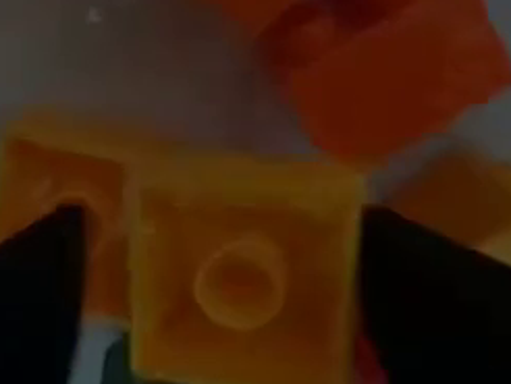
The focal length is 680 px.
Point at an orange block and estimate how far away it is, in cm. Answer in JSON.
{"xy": [246, 233], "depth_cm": 9.2}
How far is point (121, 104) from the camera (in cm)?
13.8
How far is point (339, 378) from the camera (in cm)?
9.3
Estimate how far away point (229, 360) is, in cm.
9.5
